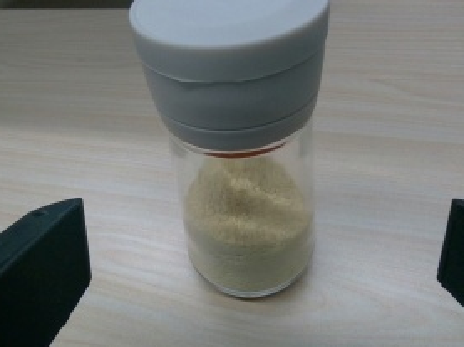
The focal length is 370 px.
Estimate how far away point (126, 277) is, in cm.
19.7
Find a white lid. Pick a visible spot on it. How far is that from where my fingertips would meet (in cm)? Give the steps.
Where the fingertips would meet: pixel (257, 205), depth ~ 11.2 cm
White lid: pixel (223, 32), depth ~ 9.0 cm
Ahead = object depth - fingertip depth = 9.0 - 11.2 = -2.2 cm
Right of the fingertips ~ -1.0 cm
Down from the fingertips ~ -4.4 cm
Total distance = sqrt(ahead**2 + right**2 + down**2) = sqrt((-2.2)**2 + (-1.0)**2 + (-4.4)**2) = 5.0 cm
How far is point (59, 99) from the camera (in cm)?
32.0
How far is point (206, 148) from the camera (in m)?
0.113
